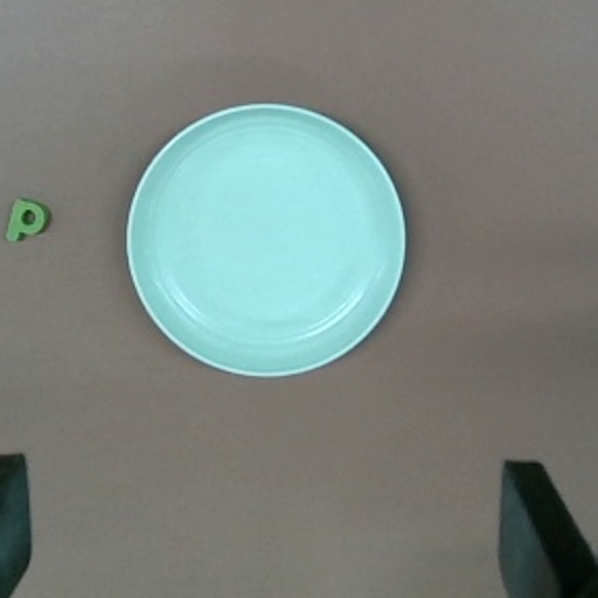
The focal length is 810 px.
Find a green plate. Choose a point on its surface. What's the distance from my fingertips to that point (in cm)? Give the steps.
Where the fingertips would meet: pixel (271, 478), depth ~ 16.4 cm
Green plate: pixel (264, 241), depth ~ 59.7 cm
Forward = object depth - fingertip depth = 59.7 - 16.4 = 43.3 cm
Right of the fingertips ~ -3.4 cm
Down from the fingertips ~ -1.8 cm
Total distance = sqrt(forward**2 + right**2 + down**2) = sqrt(43.3**2 + (-3.4)**2 + (-1.8)**2) = 43.5 cm
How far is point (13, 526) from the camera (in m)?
0.143
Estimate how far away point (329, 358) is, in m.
0.591
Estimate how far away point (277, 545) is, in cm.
63.5
